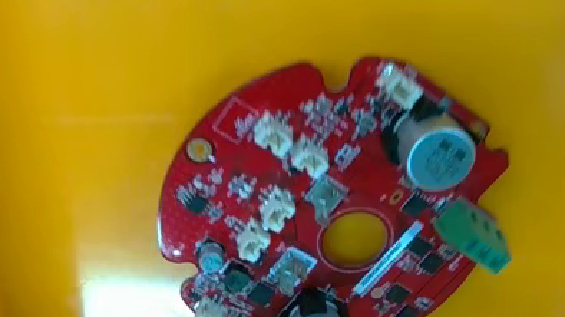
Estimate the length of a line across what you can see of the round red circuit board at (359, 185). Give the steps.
Physical span ≈ 10.0 cm
Edge pixels: (181, 296), (473, 115)
Apparent span = √((473 − 181)² + (296 − 115)²) = 344 px
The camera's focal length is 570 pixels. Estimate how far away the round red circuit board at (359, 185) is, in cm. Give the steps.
Distance = focal length × physical span ÷ apparent span = 570 × 10.0 ÷ 344 = 16.6 cm
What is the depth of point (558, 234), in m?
0.161
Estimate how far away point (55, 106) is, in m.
0.153
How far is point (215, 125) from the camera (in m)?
0.140
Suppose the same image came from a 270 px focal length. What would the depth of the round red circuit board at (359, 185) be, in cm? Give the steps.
Distance = focal length × physical span ÷ apparent span = 270 × 10.0 ÷ 344 = 7.8 cm
